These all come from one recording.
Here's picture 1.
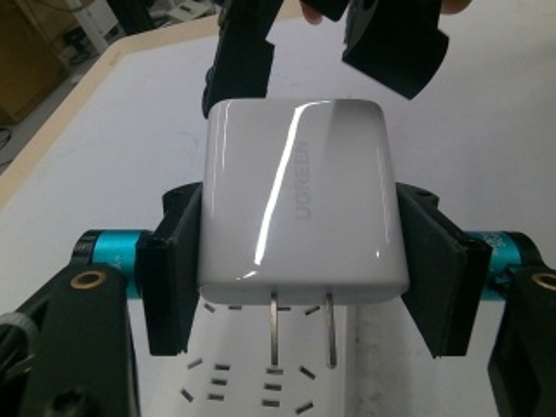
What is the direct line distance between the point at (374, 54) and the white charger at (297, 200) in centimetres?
4.8
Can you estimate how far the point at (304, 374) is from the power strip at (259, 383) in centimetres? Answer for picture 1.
2.0
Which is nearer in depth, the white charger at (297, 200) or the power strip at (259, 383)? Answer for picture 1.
white charger
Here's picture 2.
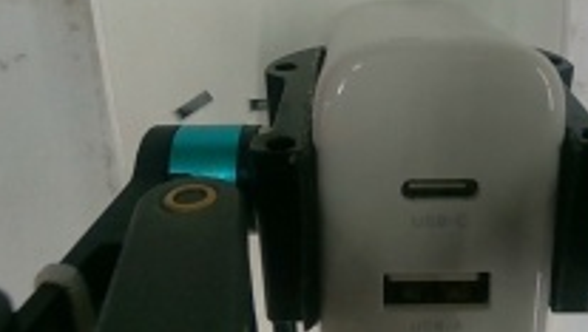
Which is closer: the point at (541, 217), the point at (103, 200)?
point at (541, 217)
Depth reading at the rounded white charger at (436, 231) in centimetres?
8.6
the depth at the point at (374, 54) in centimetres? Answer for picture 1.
10.5
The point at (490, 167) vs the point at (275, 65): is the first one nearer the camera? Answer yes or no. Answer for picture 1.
yes
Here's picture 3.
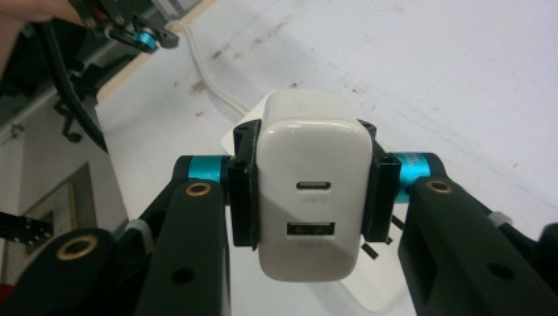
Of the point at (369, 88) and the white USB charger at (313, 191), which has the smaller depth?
white USB charger at (313, 191)
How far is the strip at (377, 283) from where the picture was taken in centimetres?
18.3
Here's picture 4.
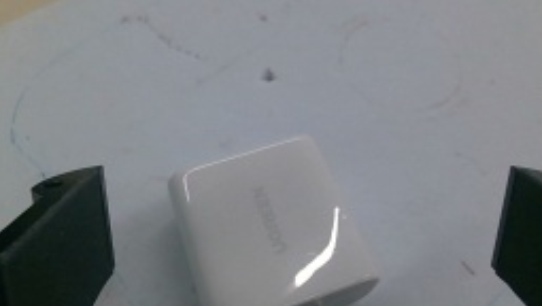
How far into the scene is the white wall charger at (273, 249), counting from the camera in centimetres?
12.1
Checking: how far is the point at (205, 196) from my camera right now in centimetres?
12.9
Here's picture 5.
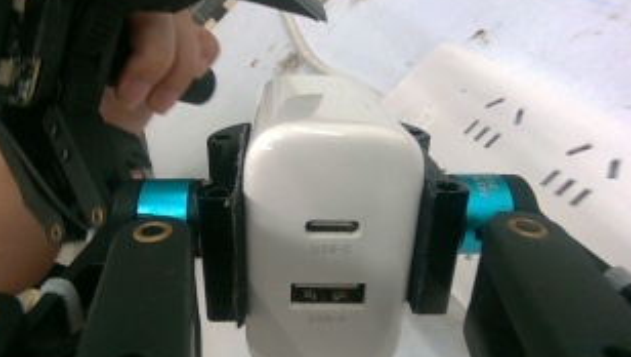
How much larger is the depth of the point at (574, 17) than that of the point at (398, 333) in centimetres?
13.1
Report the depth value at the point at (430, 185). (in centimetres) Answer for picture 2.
8.4
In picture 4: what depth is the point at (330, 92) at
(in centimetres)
17.8
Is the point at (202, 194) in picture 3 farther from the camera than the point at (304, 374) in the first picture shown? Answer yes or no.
no
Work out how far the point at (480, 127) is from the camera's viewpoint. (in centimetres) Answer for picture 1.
26.4
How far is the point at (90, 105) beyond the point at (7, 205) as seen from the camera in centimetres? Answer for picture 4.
2.4
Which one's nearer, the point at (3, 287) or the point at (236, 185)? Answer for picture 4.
point at (3, 287)
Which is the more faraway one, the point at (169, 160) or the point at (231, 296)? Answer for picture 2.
point at (169, 160)
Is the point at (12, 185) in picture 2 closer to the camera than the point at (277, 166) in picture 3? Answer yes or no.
no
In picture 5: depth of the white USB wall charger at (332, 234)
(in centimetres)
8.8
